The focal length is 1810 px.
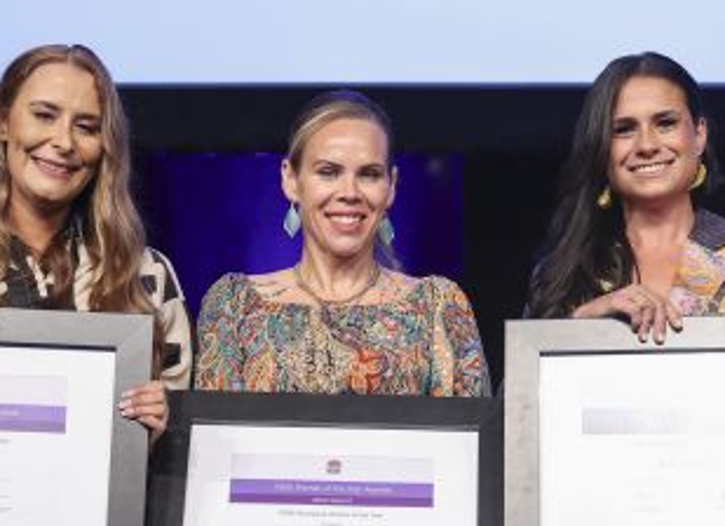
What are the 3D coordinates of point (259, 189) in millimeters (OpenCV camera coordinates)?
(-288, -208, 5139)

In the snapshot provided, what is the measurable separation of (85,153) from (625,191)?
66 cm

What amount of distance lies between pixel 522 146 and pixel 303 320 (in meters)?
2.00

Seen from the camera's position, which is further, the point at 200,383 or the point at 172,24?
the point at 172,24

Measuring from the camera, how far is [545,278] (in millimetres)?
2268

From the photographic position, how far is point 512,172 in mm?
5178

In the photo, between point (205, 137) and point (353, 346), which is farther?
point (205, 137)

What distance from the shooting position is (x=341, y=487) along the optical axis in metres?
2.13

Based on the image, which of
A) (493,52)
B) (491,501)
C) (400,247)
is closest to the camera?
(491,501)

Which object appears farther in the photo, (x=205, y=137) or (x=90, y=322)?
(x=205, y=137)

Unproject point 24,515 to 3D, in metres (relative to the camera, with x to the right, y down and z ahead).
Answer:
(-0.38, 0.28, 2.08)

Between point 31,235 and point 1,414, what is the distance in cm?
26

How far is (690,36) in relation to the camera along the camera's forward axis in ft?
12.8

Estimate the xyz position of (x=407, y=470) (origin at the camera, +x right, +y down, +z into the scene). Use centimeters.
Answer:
(5, 24, 213)

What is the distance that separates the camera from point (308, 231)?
7.53 feet

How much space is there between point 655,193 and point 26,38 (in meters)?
2.18

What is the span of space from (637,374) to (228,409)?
0.48m

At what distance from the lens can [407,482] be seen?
83.9 inches

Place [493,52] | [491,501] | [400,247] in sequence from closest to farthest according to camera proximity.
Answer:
[491,501] < [493,52] < [400,247]

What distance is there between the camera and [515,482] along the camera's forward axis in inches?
80.8

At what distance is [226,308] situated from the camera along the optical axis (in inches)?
89.4

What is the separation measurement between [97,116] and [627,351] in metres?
0.71

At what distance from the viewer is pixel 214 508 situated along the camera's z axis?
213 centimetres
